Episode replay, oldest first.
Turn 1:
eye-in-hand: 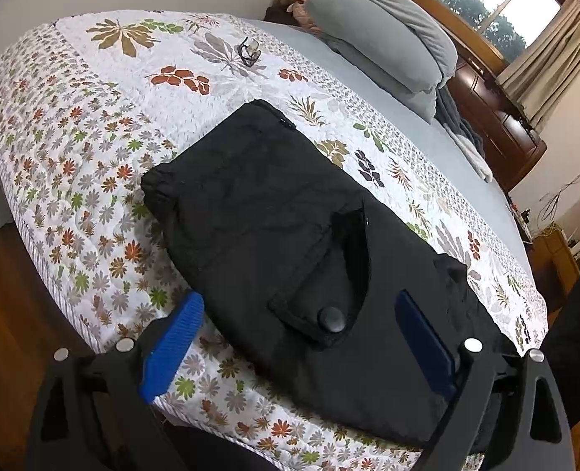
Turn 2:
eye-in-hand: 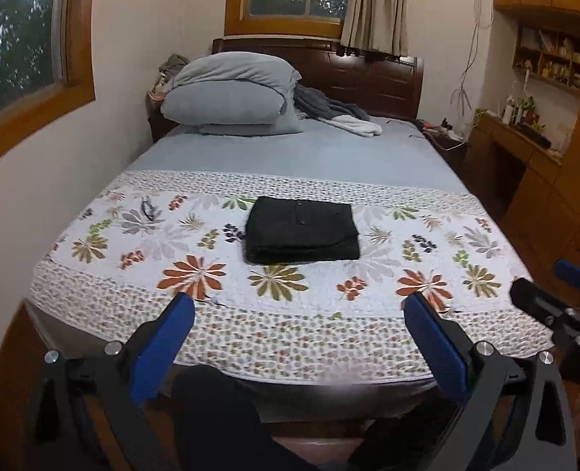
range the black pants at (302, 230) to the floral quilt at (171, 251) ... 0.394 meters.
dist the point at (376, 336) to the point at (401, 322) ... 0.078 meters.
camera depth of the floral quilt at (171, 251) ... 0.708 meters.
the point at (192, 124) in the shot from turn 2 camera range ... 1.388 meters.
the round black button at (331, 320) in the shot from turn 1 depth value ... 0.148 meters.
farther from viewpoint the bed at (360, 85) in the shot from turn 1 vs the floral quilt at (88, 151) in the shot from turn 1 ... The bed.
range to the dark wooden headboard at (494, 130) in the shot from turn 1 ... 1.394 meters.
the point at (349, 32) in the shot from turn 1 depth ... 0.862 meters.
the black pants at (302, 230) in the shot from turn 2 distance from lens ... 0.720 meters.
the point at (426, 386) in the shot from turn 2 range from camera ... 0.477 meters.
